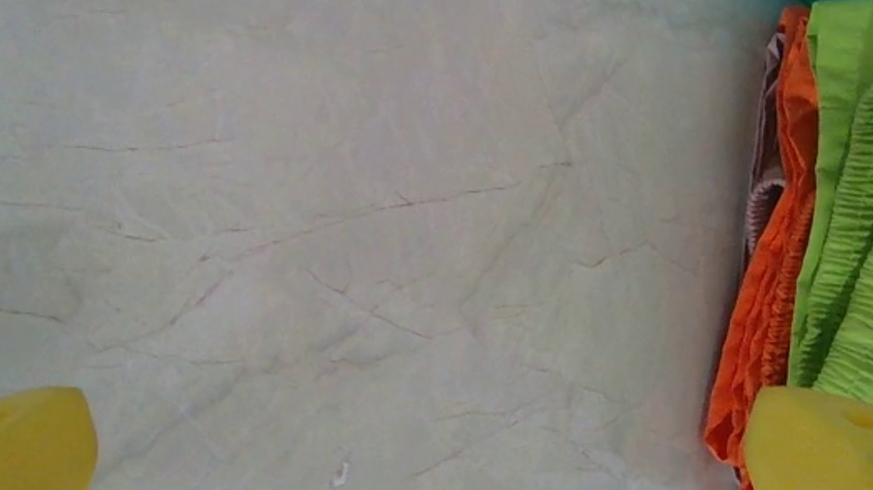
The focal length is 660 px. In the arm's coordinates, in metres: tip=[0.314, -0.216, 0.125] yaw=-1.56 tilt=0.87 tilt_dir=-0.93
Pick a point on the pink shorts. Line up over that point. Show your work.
Pink shorts: pixel (755, 183)
Spot straight below the gripper: (137, 319)
Error right in the image ≈ 0.381 m
Error up in the image ≈ 0.035 m
Image right, in the arm's axes = (cos(yaw), sin(yaw)) = (cos(-1.56), sin(-1.56)) = (0.011, -1.000)
Image up, in the arm's axes = (-sin(yaw), cos(yaw)) = (1.000, 0.011)
Move = error right × image right + error up × image up = 0.381 × (0.011, -1.000) + 0.035 × (1.000, 0.011) = (0.039, -0.381) m
Target = tip + move = (0.314, -0.216) + (0.039, -0.381) = (0.353, -0.597) m
Distance to move = √(0.039² + (-0.381)²) = 0.383 m
Already lined up (within 0.02 m)? 0.383 ≥ 0.02, so no
